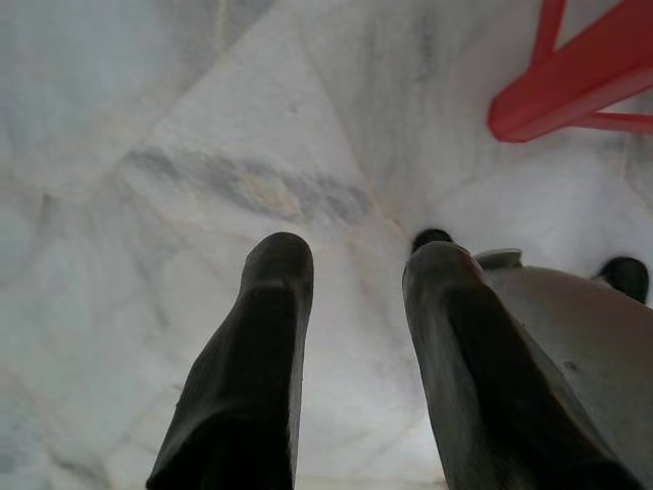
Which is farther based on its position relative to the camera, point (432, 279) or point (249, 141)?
point (249, 141)

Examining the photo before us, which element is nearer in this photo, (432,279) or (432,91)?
(432,279)

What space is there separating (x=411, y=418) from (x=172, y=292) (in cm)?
43.6

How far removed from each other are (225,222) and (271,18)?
1.037 ft

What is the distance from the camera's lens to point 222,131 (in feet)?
2.11

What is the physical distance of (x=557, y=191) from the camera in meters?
0.62

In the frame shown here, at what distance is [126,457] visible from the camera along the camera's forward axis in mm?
713

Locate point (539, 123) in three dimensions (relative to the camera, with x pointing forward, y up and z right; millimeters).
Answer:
(520, 151, 265)

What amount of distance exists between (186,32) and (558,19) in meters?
0.51

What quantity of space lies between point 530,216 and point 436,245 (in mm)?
595

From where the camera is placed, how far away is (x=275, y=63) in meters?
0.63

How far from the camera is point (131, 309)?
0.68 metres

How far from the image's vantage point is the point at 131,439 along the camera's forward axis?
2.322ft

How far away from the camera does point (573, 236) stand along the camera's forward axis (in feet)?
2.05

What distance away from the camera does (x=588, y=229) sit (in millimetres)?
623

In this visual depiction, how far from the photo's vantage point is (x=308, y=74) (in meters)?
0.63

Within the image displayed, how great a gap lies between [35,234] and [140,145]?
0.777 ft

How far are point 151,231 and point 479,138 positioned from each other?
1.743ft

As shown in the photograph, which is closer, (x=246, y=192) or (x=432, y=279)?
(x=432, y=279)

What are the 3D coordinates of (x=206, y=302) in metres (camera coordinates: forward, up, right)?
(0.670, -0.098, -0.199)

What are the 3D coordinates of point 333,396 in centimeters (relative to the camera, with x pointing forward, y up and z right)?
(66.6, -24.9, 0.6)
